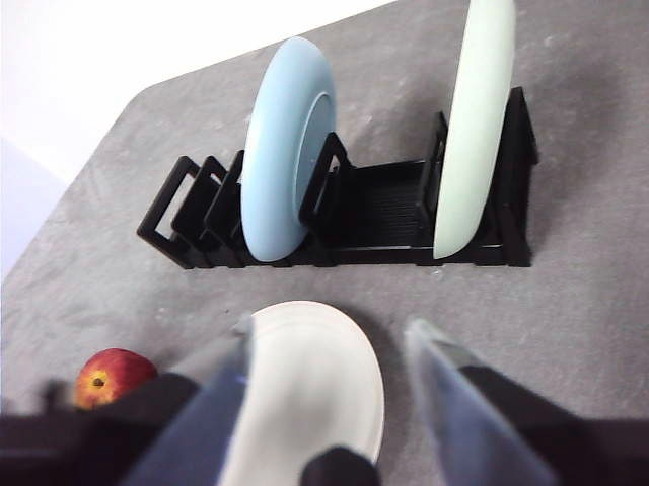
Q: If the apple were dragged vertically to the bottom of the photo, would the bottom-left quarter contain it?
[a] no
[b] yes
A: [b]
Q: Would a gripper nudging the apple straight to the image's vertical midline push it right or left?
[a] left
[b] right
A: [b]
